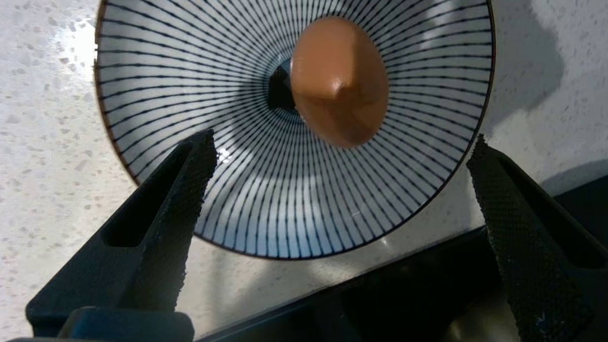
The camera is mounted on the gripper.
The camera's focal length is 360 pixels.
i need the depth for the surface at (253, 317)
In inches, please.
10.1
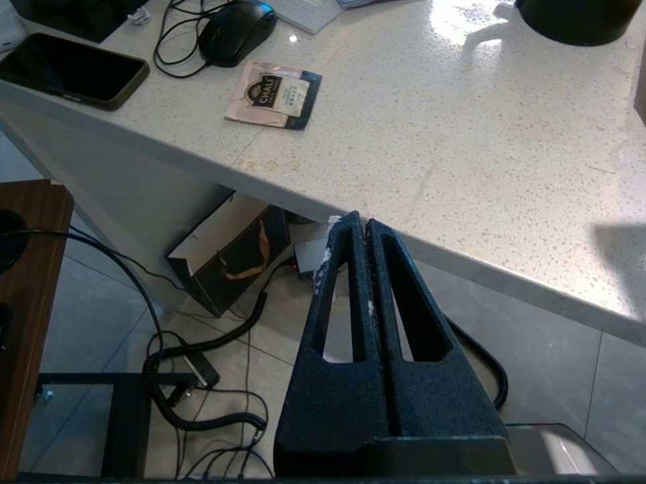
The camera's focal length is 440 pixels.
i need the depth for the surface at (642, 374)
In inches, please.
43.9
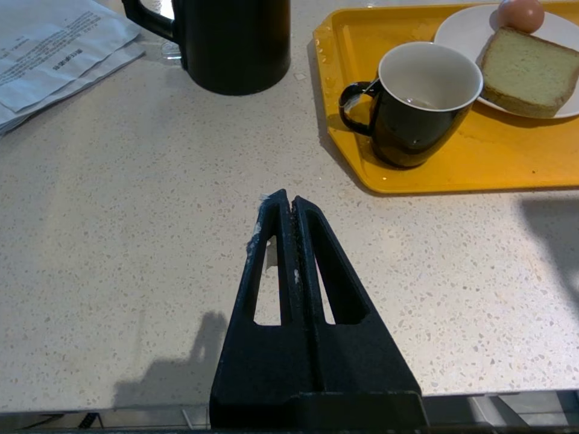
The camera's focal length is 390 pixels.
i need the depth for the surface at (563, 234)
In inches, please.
15.9
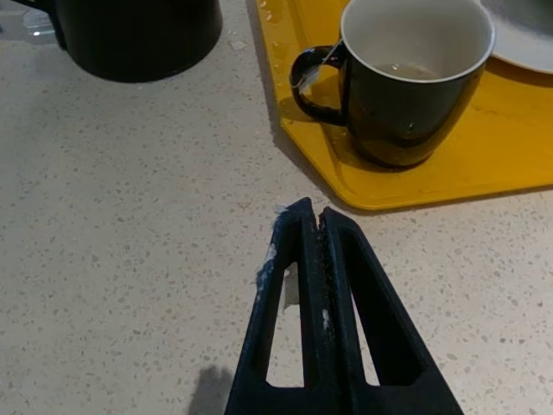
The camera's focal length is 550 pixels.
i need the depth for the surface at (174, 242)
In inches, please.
14.1
